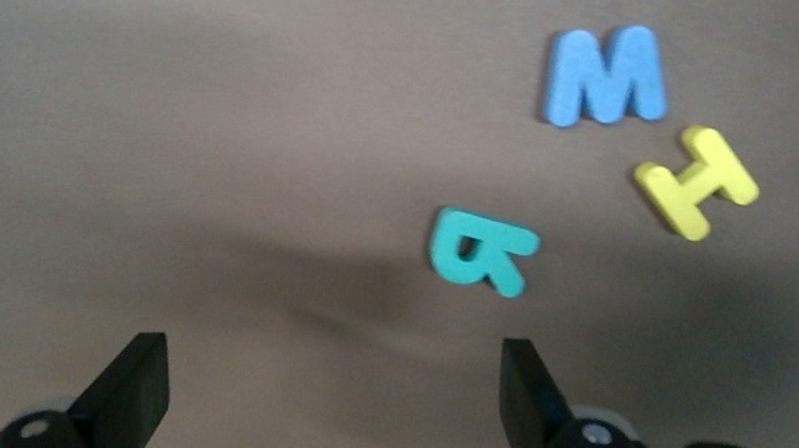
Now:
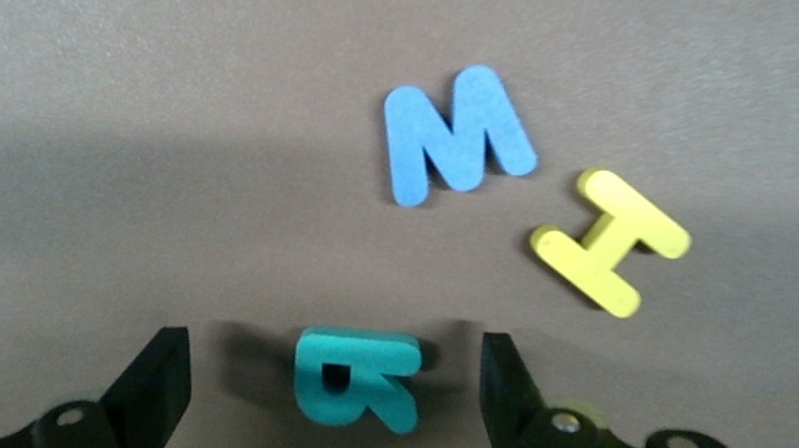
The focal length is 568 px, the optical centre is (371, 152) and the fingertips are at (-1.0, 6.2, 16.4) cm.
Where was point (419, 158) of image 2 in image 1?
[577, 90]
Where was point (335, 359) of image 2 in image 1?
[470, 233]
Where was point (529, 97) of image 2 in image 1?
[670, 59]
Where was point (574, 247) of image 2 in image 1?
[673, 182]
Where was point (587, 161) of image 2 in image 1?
[701, 117]
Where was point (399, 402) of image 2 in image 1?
[513, 274]
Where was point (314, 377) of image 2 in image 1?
[450, 243]
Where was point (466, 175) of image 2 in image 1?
[609, 111]
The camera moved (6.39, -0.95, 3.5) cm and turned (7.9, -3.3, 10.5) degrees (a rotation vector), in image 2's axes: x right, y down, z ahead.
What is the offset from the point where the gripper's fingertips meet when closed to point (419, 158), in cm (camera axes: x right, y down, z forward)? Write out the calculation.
Match in image 1: (577, 90)
Lens distortion: small
With the camera's turn undone = (577, 90) rotated by (-7.9, 3.3, -10.5) degrees = (605, 128)
Parallax in x = 605 - 419 = 186 px
Pixels from centre = 605 - 371 = 234 px
Depth = (focal length * move right - pixels from centre * move ahead) / parallax = (568 * 6.39 - 234 * 3.5) / 186 = (3629.52 - 819) / 186 = 2810.52 / 186 = 15.1 cm
Right of the camera = (x - centre x) * depth / focal length = (419 - 371) * 15.1 / 568 = 1.3 cm
Down from the camera = (y - centre y) * depth / focal length = (158 - 152) * 15.1 / 568 = 0.2 cm
From the fingertips = (right, down, depth) - fingertips = (1.3, 0.2, 15.1) - (-1.0, 6.2, 16.4) = (2.3, -6.0, -1.3) cm
Would the fingertips close on that exact spot? no
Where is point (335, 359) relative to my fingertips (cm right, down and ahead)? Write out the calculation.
Match in image 1: (470, 233)
Lens distortion: small
With the camera's turn undone = (470, 233) rotated by (-7.9, 3.3, -10.5) degrees = (528, 293)
Parallax in x = 528 - 335 = 193 px
Pixels from centre = 528 - 371 = 157 px
Depth = (focal length * move right - pixels from centre * move ahead) / parallax = (568 * 6.39 - 157 * 3.5) / 193 = (3629.52 - 549.5) / 193 = 3080.02 / 193 = 16.0 cm
Right of the camera = (x - centre x) * depth / focal length = (335 - 371) * 16.0 / 568 = -1.0 cm
Down from the camera = (y - centre y) * depth / focal length = (359 - 152) * 16.0 / 568 = 5.8 cm
From the fingertips = (right, down, depth) - fingertips = (-1.0, 5.8, 16.0) - (-1.0, 6.2, 16.4) = (0.0, -0.4, -0.4) cm
Would the fingertips close on that exact spot? yes
